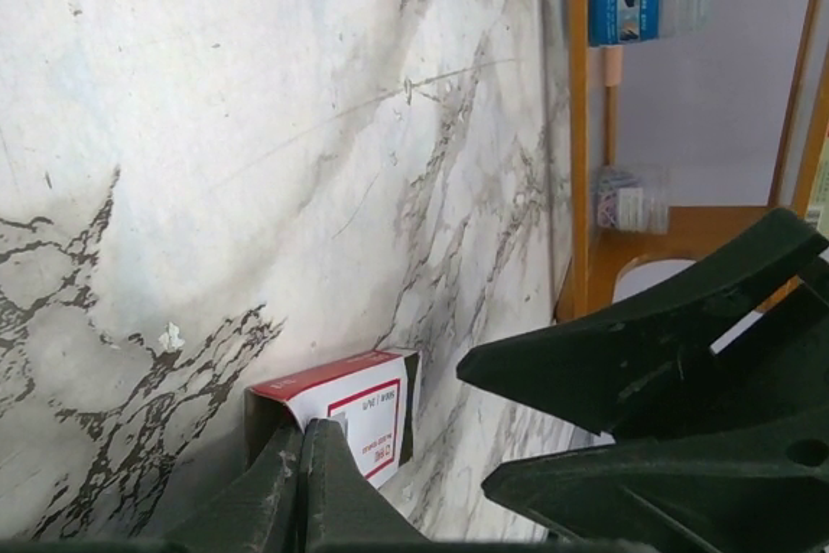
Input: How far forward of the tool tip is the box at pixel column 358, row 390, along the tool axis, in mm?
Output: About 19 mm, forward only.
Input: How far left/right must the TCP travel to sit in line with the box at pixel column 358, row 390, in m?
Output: Should be 0.012 m right.
